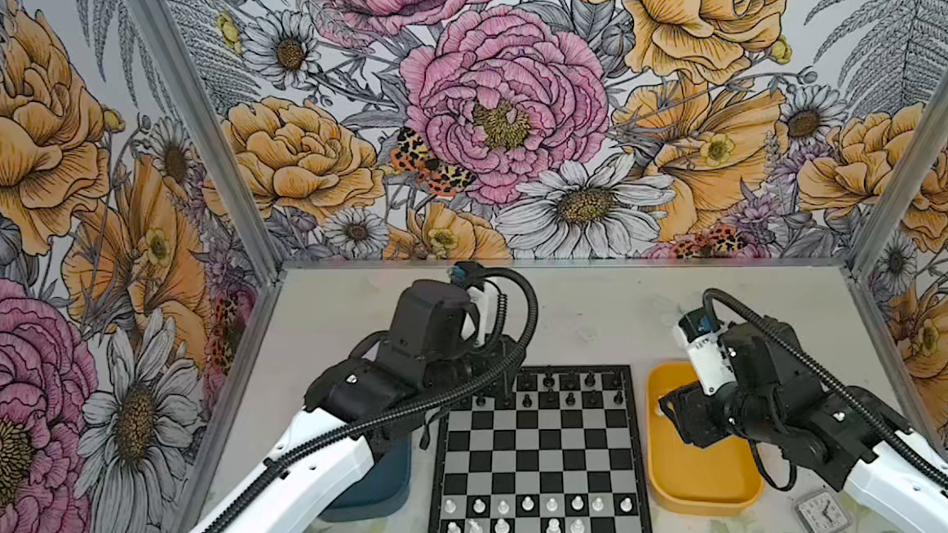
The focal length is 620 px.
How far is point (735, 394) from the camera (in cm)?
66.3
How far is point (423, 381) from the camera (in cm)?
56.6
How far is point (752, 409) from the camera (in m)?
0.63
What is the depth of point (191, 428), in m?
1.01
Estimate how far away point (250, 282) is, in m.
1.21
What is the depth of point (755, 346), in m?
0.59
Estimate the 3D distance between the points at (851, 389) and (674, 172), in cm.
63.6
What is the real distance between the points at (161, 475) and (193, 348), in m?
0.20
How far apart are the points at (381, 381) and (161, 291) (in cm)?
59.0
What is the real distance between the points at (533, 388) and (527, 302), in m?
0.46
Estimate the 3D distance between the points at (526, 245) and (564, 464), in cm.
48.8
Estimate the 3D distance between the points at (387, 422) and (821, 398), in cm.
40.5
